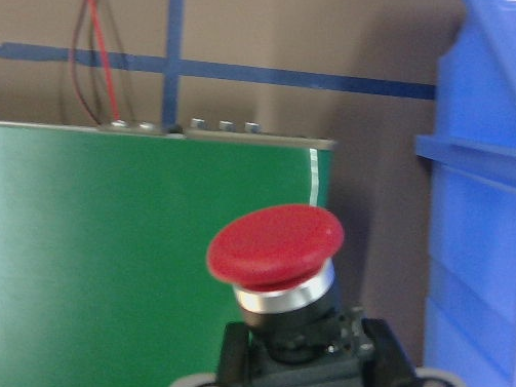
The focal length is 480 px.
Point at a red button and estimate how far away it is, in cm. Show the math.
Pixel: (274, 248)
Edge pixels: (208, 265), (342, 232)
Size in pixels = sqrt((342 - 208)^2 + (265 - 232)^2) = 138 px
Physical size ≈ 4.3 cm
Depth = focal length * physical size / size in pixels = 480 * 4.3 / 138 = 15.0 cm
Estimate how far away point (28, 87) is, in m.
0.301
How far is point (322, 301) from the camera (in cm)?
14.2
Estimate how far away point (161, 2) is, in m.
0.298
